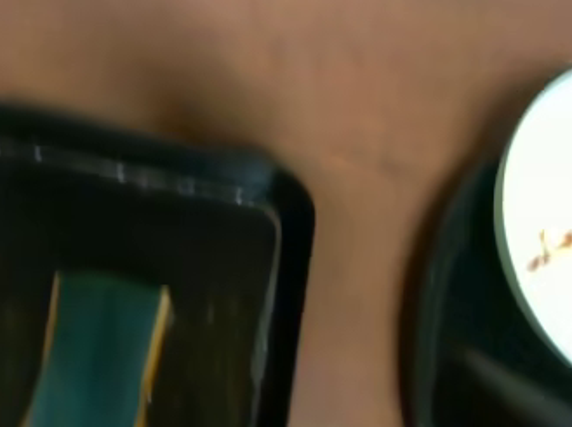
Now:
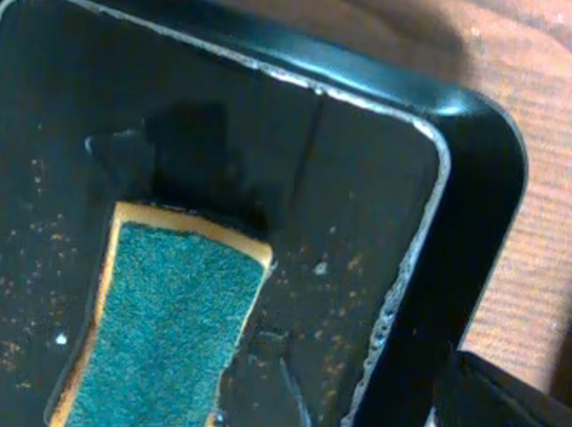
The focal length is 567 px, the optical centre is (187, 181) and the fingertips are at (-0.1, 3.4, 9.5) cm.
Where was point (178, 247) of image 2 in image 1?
[100, 294]
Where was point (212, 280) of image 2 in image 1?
[127, 314]
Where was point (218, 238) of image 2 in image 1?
[128, 286]
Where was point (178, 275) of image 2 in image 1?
[102, 313]
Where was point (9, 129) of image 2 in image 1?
out of view
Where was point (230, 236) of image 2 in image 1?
[137, 286]
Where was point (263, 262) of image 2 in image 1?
[163, 299]
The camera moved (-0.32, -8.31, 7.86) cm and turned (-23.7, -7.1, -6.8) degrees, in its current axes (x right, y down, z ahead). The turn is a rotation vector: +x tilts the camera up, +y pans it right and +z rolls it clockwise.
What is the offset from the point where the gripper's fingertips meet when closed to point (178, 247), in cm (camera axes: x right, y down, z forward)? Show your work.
In image 1: (100, 294)
Lens distortion: small
With the camera's turn undone = (100, 294) rotated by (23.7, 7.1, 6.8) degrees = (173, 49)
Disparity in y = 49 - 247 = -198 px
Pixels from centre = 49 - 181 = -132 px
Depth = (focal length * move down - pixels from centre * move ahead) / disparity = (567 * (-8.31) - (-132) * 7.86) / (-198) = (-4711.77 - (-1037.52)) / (-198) = -3674.25 / (-198) = 18.6 cm
Right of the camera = (x - centre x) * depth / focal length = (178 - 187) * 18.6 / 567 = -0.3 cm
Down from the camera = (y - centre y) * depth / focal length = (247 - 181) * 18.6 / 567 = 2.2 cm
From the fingertips = (right, down, depth) - fingertips = (-0.3, 2.2, 18.6) - (-0.1, 3.4, 9.5) = (-0.2, -1.2, 9.1) cm
Between the fingers? no
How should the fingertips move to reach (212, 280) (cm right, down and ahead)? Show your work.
In image 1: (127, 314)
Lens distortion: small
With the camera's turn undone = (127, 314) rotated by (23.7, 7.1, 6.8) degrees = (197, 72)
Disparity in y = 72 - 280 = -208 px
Pixels from centre = 72 - 181 = -109 px
Depth = (focal length * move down - pixels from centre * move ahead) / disparity = (567 * (-8.31) - (-109) * 7.86) / (-208) = (-4711.77 - (-856.74)) / (-208) = -3855.03 / (-208) = 18.5 cm
Right of the camera = (x - centre x) * depth / focal length = (212 - 187) * 18.5 / 567 = 0.8 cm
Down from the camera = (y - centre y) * depth / focal length = (280 - 181) * 18.5 / 567 = 3.2 cm
From the fingertips = (right, down, depth) - fingertips = (0.8, 3.2, 18.5) - (-0.1, 3.4, 9.5) = (0.9, -0.2, 9.0) cm
Between the fingers? no
